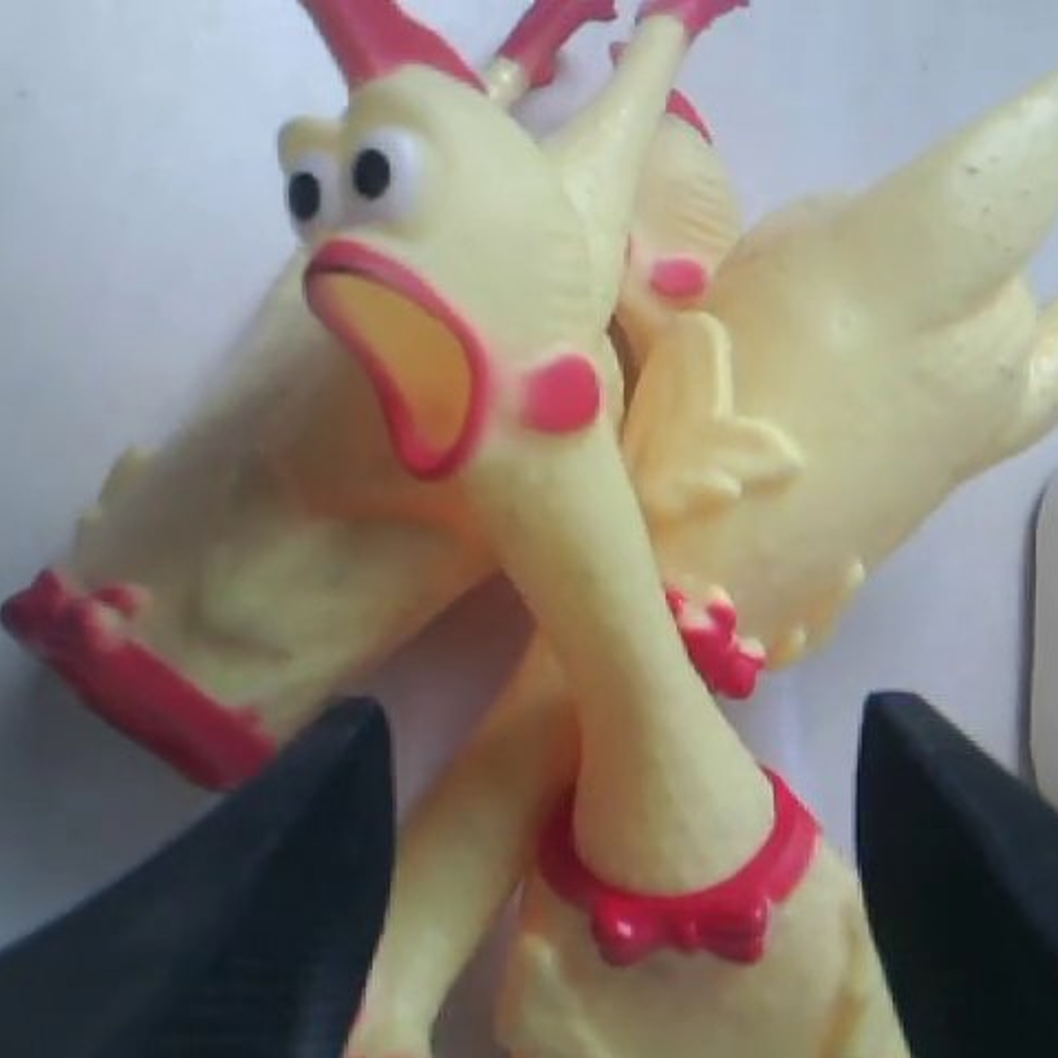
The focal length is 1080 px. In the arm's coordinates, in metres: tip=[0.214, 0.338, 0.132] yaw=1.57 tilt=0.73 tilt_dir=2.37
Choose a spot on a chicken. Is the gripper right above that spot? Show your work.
Chicken: pixel (256, 560)
Going straight down, the gripper lands at: (255, 699)
Offset right in the image ≈ -0.022 m
Offset up in the image ≈ 0.026 m
Image right, in the arm's axes = (cos(yaw), sin(yaw)) = (cos(1.57), sin(1.57)) = (0.001, 1.000)
Image up, in the arm's axes = (-sin(yaw), cos(yaw)) = (-1.000, 0.001)
Move = offset right · image right + offset up · image up = -0.022 · (0.001, 1.000) + 0.026 · (-1.000, 0.001) = (-0.026, -0.022) m
Goal = tip + move = (0.214, 0.338) + (-0.026, -0.022) = (0.188, 0.316) m
Distance to move = √((-0.026)² + (-0.022)²) = 0.034 m
Lined up (within 0.02 m)? 0.034 ≥ 0.02, so no
